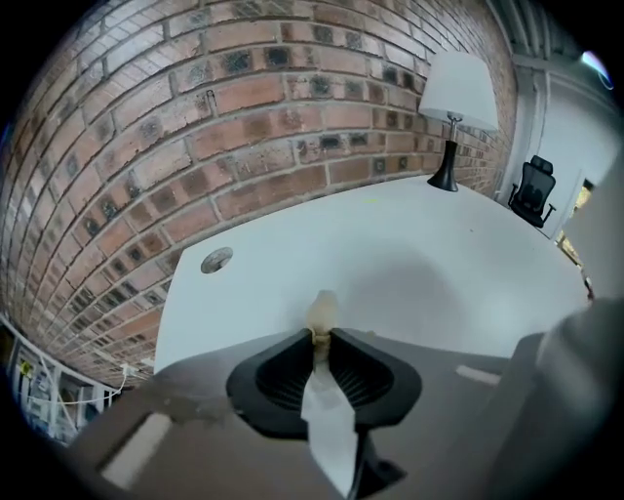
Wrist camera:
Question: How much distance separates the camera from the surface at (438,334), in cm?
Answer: Depth: 9.8 cm.

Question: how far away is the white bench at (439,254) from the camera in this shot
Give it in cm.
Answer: The depth is 16.3 cm.

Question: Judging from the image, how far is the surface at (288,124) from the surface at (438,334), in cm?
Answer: approx 36.1 cm

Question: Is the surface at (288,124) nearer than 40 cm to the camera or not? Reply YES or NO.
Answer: YES

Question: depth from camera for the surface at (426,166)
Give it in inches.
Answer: 16.1 in or so.

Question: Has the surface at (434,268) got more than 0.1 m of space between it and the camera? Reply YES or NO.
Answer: YES

